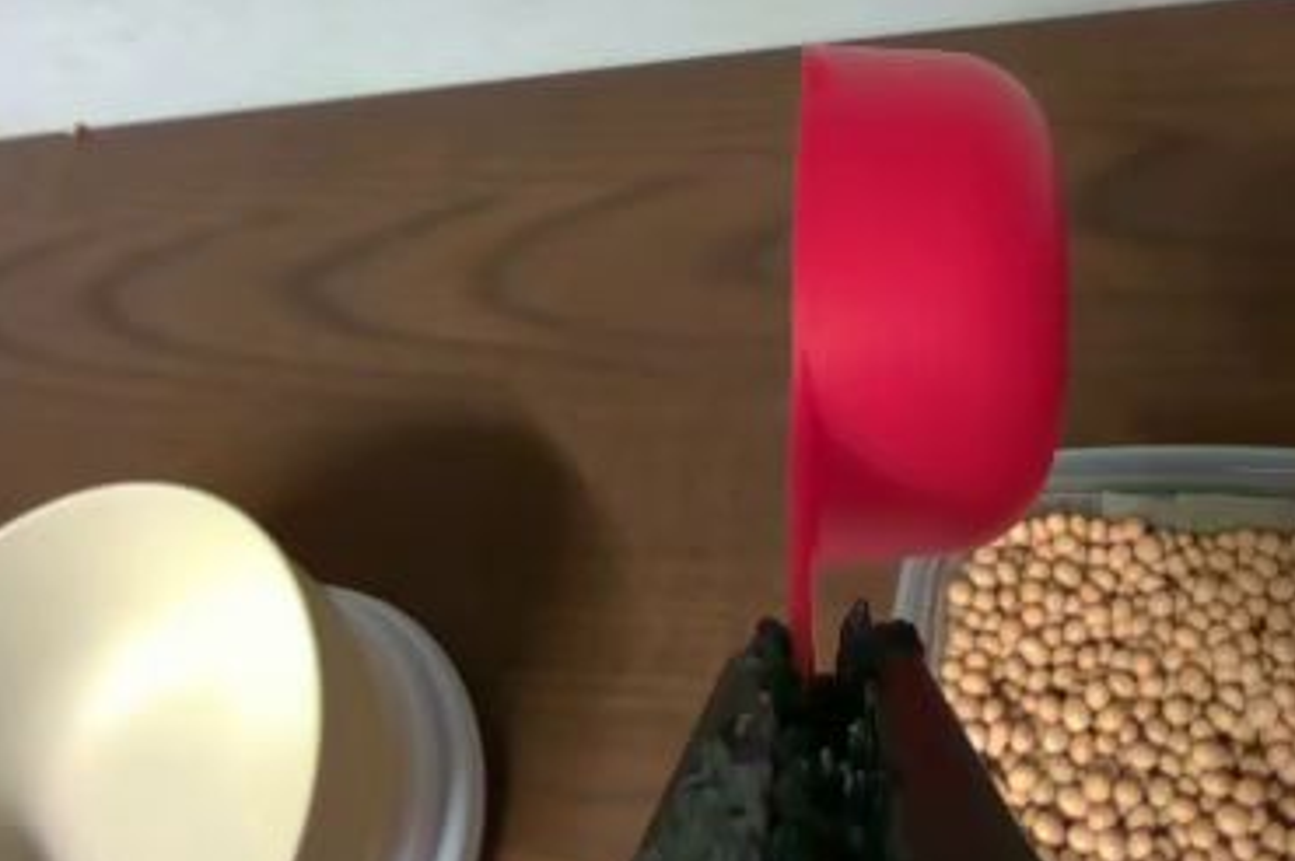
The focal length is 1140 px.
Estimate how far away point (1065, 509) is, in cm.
29.6
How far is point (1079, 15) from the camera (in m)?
0.455
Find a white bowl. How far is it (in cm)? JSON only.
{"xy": [138, 771], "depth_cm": 35.1}
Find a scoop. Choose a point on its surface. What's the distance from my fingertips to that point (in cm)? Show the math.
Where the fingertips would meet: at (788, 747), depth ≈ 9.5 cm
Scoop: at (929, 225), depth ≈ 9.5 cm
Ahead = object depth - fingertip depth = 9.5 - 9.5 = 0.0 cm
Right of the fingertips ≈ 1.2 cm
Down from the fingertips ≈ -4.3 cm
Straight-line distance = √(ahead² + right² + down²) = √(0.0² + 1.2² + (-4.3)²) = 4.5 cm
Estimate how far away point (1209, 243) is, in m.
0.388
